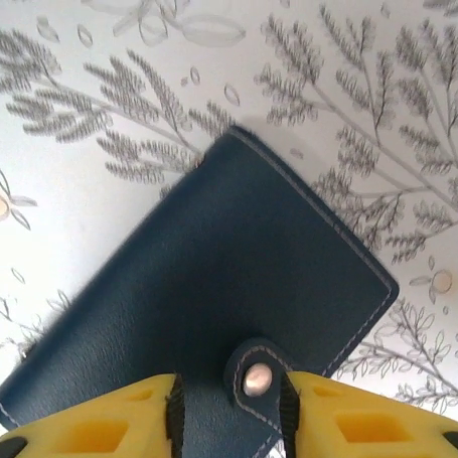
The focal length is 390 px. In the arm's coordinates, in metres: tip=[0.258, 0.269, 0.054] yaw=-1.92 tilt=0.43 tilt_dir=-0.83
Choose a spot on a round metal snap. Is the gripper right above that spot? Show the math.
Round metal snap: at (257, 379)
Going straight down, the gripper lands at: (214, 355)
Gap right in the picture ≈ 0.012 m
Gap up in the picture ≈ -0.005 m
Picture right, in the arm's axes = (cos(yaw), sin(yaw)) = (cos(-1.92), sin(-1.92)) = (-0.342, -0.940)
Picture up, in the arm's axes = (-sin(yaw), cos(yaw)) = (0.940, -0.342)
Move = gap right · picture right + gap up · picture up = 0.012 · (-0.342, -0.940) + (-0.005) · (0.940, -0.342) = (-0.009, -0.010) m
Goal = tip + move = (0.258, 0.269) + (-0.009, -0.010) = (0.249, 0.259) m
Length of the move = √((-0.009)² + (-0.010)²) = 0.013 m
Lined up (within 0.02 m)? 0.013 < 0.02, so yes
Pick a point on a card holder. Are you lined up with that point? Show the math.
Card holder: at (205, 292)
Going straight down, the gripper lands at: (214, 355)
Gap right in the picture ≈ -0.002 m
Gap up in the picture ≈ 0.020 m
Picture right, in the arm's axes = (cos(yaw), sin(yaw)) = (cos(-1.92), sin(-1.92)) = (-0.342, -0.940)
Picture up, in the arm's axes = (-sin(yaw), cos(yaw)) = (0.940, -0.342)
Move = gap right · picture right + gap up · picture up = -0.002 · (-0.342, -0.940) + 0.020 · (0.940, -0.342) = (0.019, -0.005) m
Goal = tip + move = (0.258, 0.269) + (0.019, -0.005) = (0.277, 0.264) m
Length of the move = √(0.019² + (-0.005)²) = 0.01965 m
Lined up (within 0.02 m)? 0.01965 < 0.02, so yes
